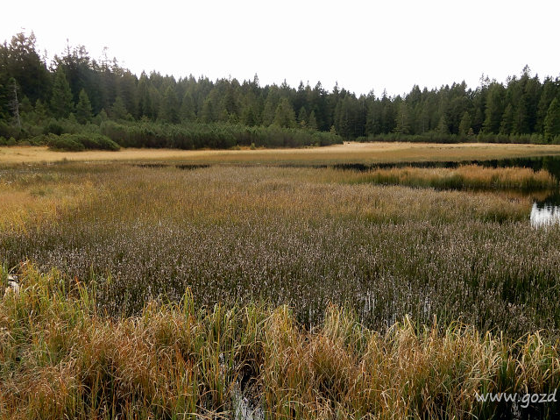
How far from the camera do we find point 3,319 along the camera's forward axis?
445cm

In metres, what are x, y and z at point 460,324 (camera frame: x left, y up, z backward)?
(-2.10, -1.34, -4.19)

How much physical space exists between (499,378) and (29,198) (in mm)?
15331

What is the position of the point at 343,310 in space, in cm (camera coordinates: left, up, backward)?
(-82, -128, -466)

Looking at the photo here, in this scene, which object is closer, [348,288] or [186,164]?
[348,288]

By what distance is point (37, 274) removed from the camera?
5706 mm

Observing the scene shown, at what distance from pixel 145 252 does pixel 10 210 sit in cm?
684

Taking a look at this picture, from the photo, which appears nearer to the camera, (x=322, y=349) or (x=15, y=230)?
(x=322, y=349)

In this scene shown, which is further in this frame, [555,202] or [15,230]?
[555,202]

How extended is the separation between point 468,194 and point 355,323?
13928 mm

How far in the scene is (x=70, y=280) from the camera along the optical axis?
5696mm

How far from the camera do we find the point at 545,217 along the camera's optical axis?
13.0 metres

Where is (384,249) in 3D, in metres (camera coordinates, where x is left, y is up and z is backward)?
(-2.23, -0.84, -7.76)

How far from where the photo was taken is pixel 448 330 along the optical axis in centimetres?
395

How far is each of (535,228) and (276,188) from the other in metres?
10.7

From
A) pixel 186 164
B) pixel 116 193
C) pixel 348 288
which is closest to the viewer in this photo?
pixel 348 288

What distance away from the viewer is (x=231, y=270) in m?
6.37

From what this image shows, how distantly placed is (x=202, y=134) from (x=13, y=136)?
26267mm

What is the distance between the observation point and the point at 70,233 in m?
9.07

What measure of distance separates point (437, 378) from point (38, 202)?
13554 millimetres

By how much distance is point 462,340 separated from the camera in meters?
3.96

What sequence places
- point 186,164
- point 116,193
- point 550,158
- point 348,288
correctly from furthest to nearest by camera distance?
point 550,158 → point 186,164 → point 116,193 → point 348,288

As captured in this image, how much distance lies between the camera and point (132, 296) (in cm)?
571
